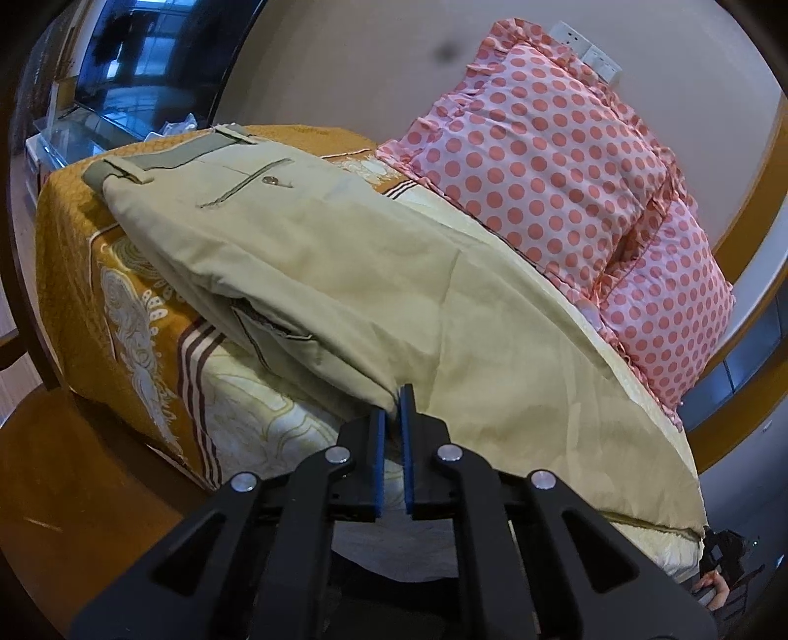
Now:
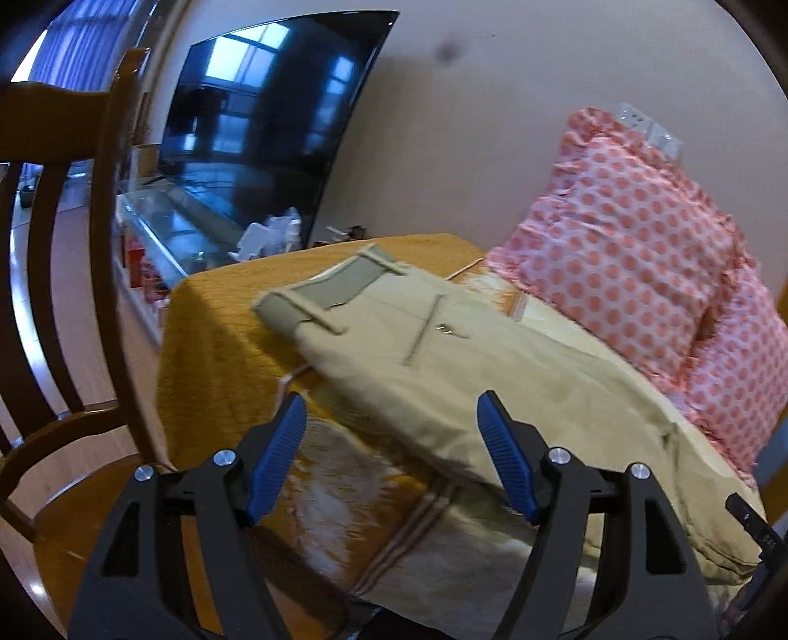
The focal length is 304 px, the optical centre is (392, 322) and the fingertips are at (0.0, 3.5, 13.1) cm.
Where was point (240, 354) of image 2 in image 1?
[71, 227]
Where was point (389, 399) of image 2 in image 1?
[158, 221]
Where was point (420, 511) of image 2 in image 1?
[185, 365]
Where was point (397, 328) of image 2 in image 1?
[216, 182]
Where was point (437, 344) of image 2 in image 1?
[252, 191]
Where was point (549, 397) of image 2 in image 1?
[388, 249]
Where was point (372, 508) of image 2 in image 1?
[158, 371]
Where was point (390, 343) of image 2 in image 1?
[200, 193]
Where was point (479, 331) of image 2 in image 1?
[318, 186]
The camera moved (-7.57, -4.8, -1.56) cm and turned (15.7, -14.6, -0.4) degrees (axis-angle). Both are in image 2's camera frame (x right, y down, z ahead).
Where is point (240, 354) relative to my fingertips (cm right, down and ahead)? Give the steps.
Match in image 1: (71, 227)
Lens distortion: too large to triangulate
Depth ~ 17.7 cm
Right of the camera ~ -9.8 cm
Down from the camera ~ 2.0 cm
From the fingertips = (right, down, depth) - fingertips = (-9.8, 2.0, 17.7) - (0.0, 3.5, 13.1) = (-9.8, -1.5, 4.6) cm
Would closing now pinch that exact spot? no
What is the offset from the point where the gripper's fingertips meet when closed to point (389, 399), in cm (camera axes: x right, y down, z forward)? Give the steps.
Match in image 1: (158, 221)
Lens distortion: too large to triangulate
Depth ~ 14.7 cm
Right of the camera = (x - centre x) * depth / focal length = (389 - 392) * 14.7 / 304 = -0.1 cm
Down from the camera = (y - centre y) * depth / focal length = (399 - 322) * 14.7 / 304 = 3.7 cm
From the fingertips = (right, down, depth) - fingertips = (-0.1, 3.7, 14.7) - (0.0, 3.5, 13.1) = (-0.1, 0.2, 1.6) cm
Would closing now pinch that exact spot? no
